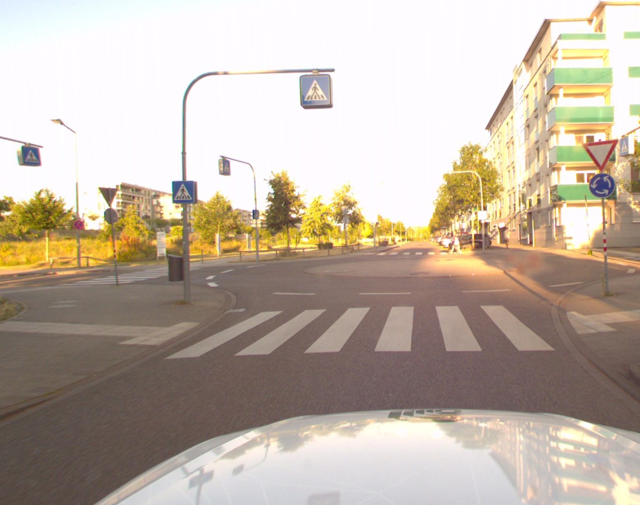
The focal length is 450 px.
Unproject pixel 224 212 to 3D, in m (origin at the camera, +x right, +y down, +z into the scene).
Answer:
(-9.52, -4.28, 51.41)

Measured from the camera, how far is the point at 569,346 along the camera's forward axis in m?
5.75

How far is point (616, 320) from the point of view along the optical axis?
23.0ft

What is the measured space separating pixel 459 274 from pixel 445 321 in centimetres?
911

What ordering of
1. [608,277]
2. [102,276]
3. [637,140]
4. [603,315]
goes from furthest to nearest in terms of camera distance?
[637,140], [102,276], [608,277], [603,315]

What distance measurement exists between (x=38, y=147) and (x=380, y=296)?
18831mm

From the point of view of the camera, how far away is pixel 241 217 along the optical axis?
175 ft

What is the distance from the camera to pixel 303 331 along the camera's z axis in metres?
8.15

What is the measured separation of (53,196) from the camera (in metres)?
35.9

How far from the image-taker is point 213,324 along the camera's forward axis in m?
9.90

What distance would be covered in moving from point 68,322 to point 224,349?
4.56m

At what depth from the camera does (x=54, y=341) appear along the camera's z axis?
846 cm

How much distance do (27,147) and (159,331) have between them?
17.9 meters

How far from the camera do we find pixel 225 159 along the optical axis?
84.4 feet

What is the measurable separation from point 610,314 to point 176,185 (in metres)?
10.9

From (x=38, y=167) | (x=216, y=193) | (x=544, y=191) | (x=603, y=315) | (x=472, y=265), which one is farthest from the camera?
(x=216, y=193)

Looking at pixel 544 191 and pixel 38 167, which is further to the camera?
pixel 544 191

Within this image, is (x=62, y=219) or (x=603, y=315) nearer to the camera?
(x=603, y=315)

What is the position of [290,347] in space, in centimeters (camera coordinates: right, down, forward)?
(-36, 139, 697)

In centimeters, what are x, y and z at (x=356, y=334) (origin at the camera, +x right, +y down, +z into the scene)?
(66, 134, 747)

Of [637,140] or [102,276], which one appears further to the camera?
[637,140]

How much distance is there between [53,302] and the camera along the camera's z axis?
1387cm

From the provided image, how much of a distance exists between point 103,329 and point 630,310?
9950mm
